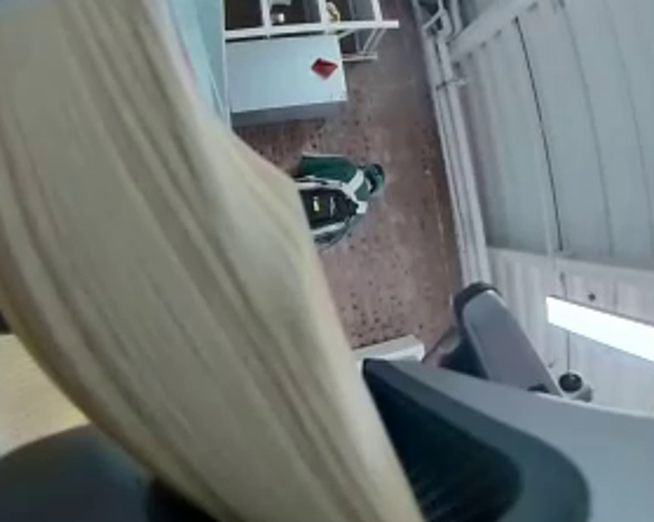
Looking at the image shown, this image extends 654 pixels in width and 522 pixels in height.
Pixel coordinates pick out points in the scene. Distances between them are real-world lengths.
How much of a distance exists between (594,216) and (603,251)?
0.813 ft

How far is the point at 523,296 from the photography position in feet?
9.366

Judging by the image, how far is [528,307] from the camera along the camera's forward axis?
2839 millimetres

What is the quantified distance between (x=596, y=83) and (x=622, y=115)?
0.937 ft

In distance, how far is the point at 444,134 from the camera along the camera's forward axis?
298.7 centimetres

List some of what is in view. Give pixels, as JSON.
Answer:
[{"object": "handle", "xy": [162, 289]}]

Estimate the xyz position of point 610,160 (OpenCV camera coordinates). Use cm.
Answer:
(177.4, -55.5, 175.7)

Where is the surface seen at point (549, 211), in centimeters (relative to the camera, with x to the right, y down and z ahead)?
(168.6, -31.7, 237.6)

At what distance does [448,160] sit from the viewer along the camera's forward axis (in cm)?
302.5

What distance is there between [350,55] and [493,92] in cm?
135.6

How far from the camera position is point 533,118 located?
7.538ft

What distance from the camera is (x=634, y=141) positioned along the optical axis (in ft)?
5.092

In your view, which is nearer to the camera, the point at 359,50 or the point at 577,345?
the point at 577,345

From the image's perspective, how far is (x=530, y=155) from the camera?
2.445 m

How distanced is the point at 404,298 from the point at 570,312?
5.054 ft

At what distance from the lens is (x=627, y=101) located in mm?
1505

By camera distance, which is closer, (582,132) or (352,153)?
(582,132)

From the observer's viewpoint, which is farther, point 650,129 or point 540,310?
point 540,310
